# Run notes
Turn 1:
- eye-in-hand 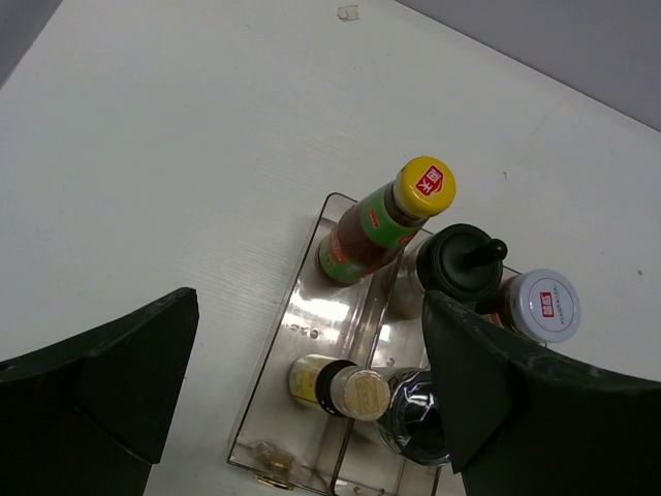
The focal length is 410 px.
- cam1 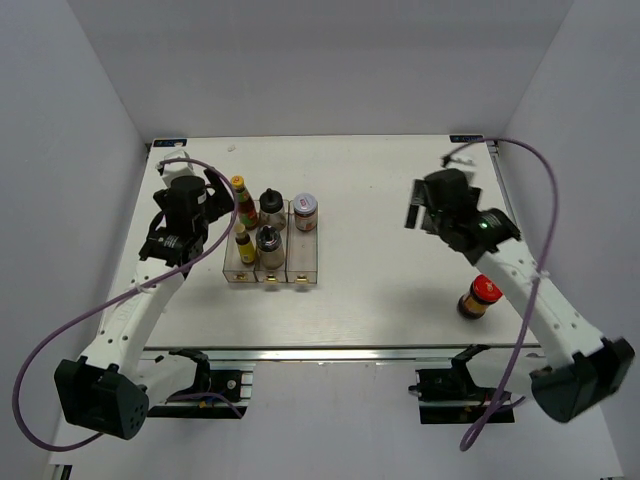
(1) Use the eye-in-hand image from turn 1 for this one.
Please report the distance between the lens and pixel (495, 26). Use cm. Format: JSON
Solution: {"result_cm": 49.3}
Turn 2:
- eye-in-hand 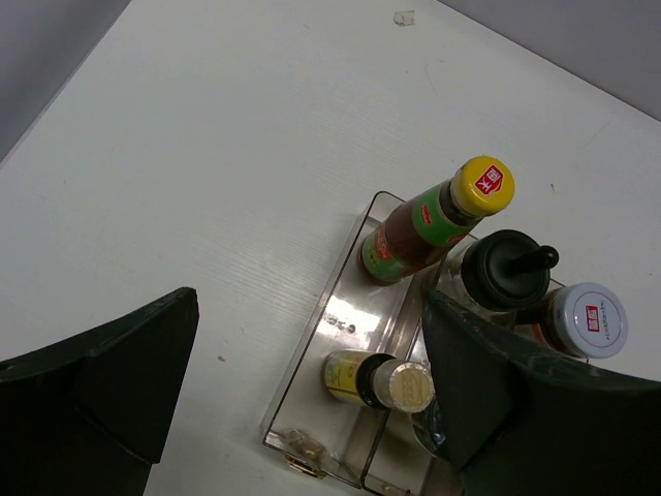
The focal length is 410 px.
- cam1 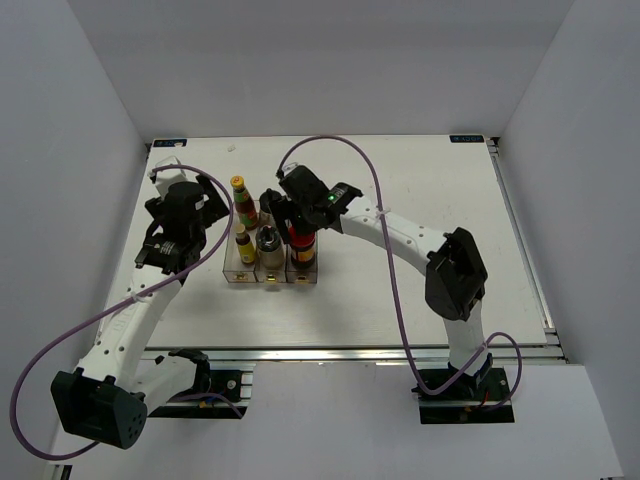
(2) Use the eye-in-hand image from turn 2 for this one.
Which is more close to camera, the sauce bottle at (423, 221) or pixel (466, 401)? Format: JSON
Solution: {"result": "pixel (466, 401)"}
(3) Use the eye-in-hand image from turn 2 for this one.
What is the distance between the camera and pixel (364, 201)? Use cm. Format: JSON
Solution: {"result_cm": 41.7}
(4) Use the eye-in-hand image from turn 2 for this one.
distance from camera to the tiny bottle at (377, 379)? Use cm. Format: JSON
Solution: {"result_cm": 23.9}
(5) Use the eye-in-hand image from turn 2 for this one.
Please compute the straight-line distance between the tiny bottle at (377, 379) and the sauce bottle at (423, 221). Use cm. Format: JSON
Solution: {"result_cm": 10.6}
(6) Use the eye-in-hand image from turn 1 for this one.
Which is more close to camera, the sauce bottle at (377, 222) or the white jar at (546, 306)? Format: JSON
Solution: {"result": "sauce bottle"}
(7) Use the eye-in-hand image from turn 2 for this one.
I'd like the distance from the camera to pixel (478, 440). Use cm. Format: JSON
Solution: {"result_cm": 9.4}
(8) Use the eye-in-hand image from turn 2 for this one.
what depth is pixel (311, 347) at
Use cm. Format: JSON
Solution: {"result_cm": 37.1}
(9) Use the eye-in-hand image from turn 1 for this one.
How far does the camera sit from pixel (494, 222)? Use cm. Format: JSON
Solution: {"result_cm": 45.4}
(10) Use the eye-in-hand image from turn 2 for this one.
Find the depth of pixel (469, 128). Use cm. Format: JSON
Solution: {"result_cm": 46.3}
